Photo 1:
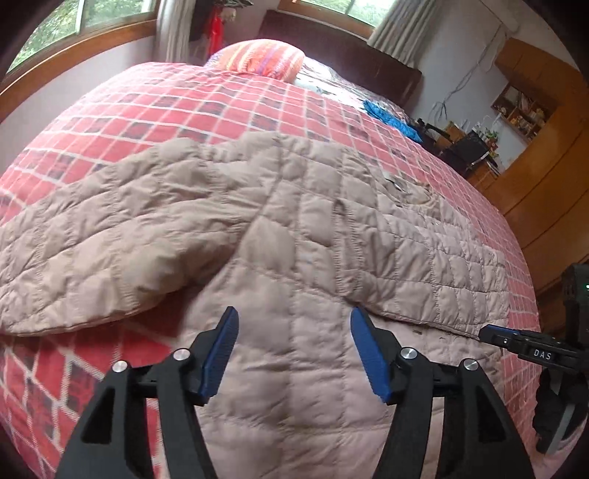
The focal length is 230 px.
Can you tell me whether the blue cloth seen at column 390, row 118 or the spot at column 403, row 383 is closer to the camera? the spot at column 403, row 383
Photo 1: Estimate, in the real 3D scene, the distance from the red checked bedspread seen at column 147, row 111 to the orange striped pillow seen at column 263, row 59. roughly 101.7 centimetres
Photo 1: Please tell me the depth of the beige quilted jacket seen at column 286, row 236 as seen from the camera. roughly 20.0 centimetres
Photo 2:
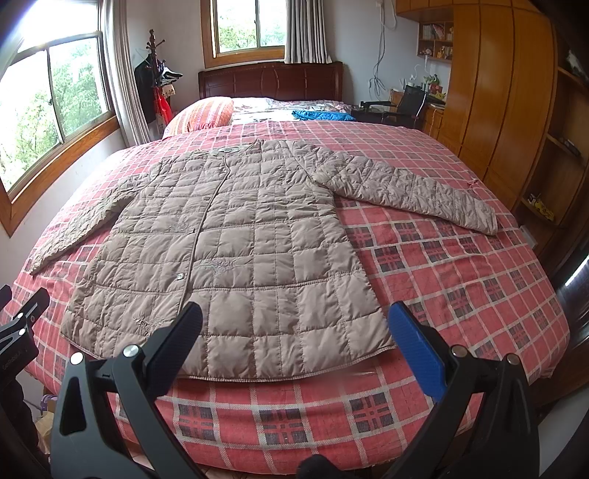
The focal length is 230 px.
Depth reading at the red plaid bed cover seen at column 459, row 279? roughly 27.7 centimetres
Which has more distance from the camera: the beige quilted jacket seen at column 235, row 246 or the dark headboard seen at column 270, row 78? the dark headboard
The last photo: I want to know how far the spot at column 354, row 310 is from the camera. roughly 25.1 centimetres
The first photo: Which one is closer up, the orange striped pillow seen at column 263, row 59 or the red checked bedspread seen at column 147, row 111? the red checked bedspread
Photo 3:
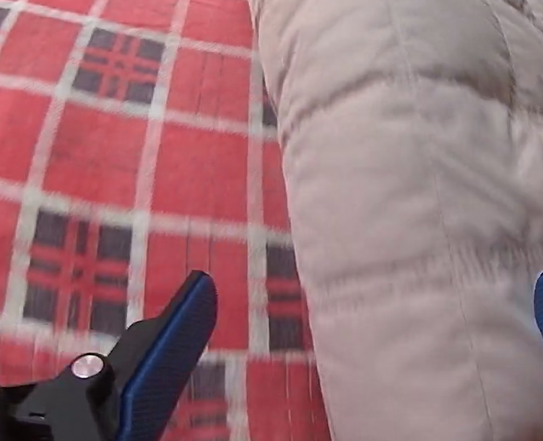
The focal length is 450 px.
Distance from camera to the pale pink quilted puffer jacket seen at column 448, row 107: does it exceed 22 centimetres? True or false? false
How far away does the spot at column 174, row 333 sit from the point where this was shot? roughly 9.6 centimetres
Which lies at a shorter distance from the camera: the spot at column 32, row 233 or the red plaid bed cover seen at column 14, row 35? the spot at column 32, row 233
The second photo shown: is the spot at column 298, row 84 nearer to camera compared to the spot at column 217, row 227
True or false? false
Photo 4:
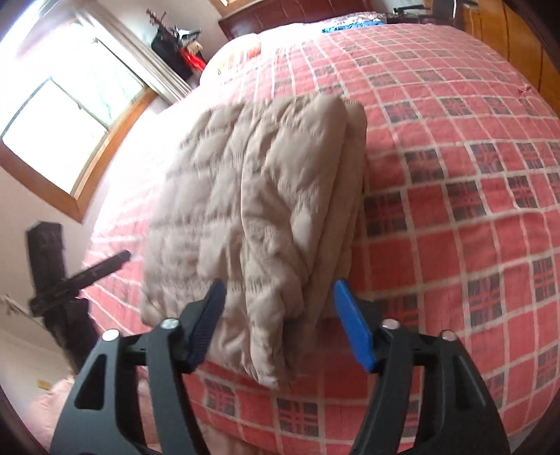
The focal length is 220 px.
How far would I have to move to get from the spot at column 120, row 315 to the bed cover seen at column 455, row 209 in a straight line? roughly 53.6 centimetres
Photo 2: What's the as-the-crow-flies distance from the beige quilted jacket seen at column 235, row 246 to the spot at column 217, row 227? roughly 5.8 centimetres
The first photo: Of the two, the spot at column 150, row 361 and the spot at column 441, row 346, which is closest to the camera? the spot at column 150, row 361
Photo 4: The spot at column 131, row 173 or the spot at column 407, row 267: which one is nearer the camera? the spot at column 407, row 267
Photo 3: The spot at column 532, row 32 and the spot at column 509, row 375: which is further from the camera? the spot at column 532, row 32
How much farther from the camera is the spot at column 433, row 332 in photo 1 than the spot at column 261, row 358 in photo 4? 8.4 centimetres
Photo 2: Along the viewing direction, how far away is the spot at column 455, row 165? roughly 54.4 centimetres
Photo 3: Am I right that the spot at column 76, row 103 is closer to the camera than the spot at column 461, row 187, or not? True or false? false
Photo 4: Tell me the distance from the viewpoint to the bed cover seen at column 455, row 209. roughly 14.3 centimetres
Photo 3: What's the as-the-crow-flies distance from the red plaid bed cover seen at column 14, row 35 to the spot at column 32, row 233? roughly 10.7 centimetres
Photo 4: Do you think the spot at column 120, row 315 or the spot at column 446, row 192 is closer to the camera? the spot at column 446, row 192
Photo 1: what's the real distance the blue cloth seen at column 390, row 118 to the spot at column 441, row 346 roughly 168.5 centimetres
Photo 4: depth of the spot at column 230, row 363 roughly 14.3 centimetres
